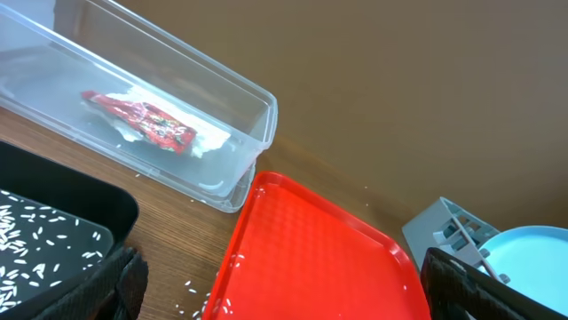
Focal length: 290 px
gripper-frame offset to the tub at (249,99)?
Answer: It's 5.5 cm left, 4.2 cm down and 38.5 cm forward in the gripper's frame.
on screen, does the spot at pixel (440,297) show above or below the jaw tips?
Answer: In the image, the spot at pixel (440,297) is below the jaw tips.
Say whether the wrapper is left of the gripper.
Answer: Yes
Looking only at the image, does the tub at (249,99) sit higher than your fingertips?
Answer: Yes.
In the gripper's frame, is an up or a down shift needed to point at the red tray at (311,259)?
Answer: It's down.
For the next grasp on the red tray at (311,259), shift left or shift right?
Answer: Confirmed: right.
